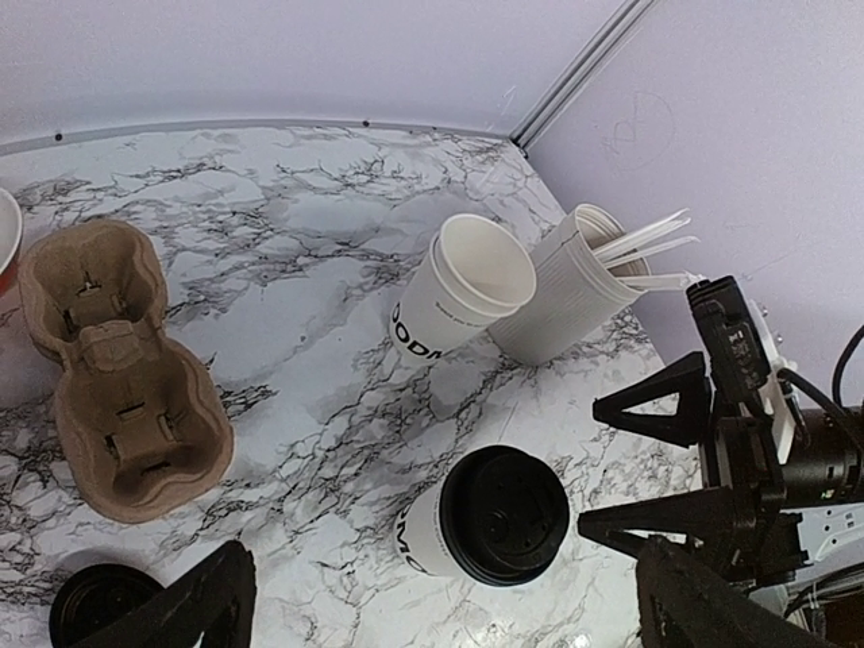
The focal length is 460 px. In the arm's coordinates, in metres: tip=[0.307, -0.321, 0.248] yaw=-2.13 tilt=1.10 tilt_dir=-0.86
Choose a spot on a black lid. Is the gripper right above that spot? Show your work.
Black lid: pixel (505, 506)
Spot straight below the gripper: (270, 582)
Error right in the image ≈ 0.109 m
Error up in the image ≈ 0.047 m
Image right, in the arm's axes = (cos(yaw), sin(yaw)) = (cos(-2.13), sin(-2.13)) = (-0.531, -0.848)
Image up, in the arm's axes = (-sin(yaw), cos(yaw)) = (0.848, -0.531)
Move = error right × image right + error up × image up = 0.109 × (-0.531, -0.848) + 0.047 × (0.848, -0.531) = (-0.018, -0.117) m
Goal = tip + move = (0.307, -0.321) + (-0.018, -0.117) = (0.289, -0.438) m
Length of the move = √((-0.018)² + (-0.117)²) = 0.118 m
Lined up (within 0.02 m)? 0.118 ≥ 0.02, so no
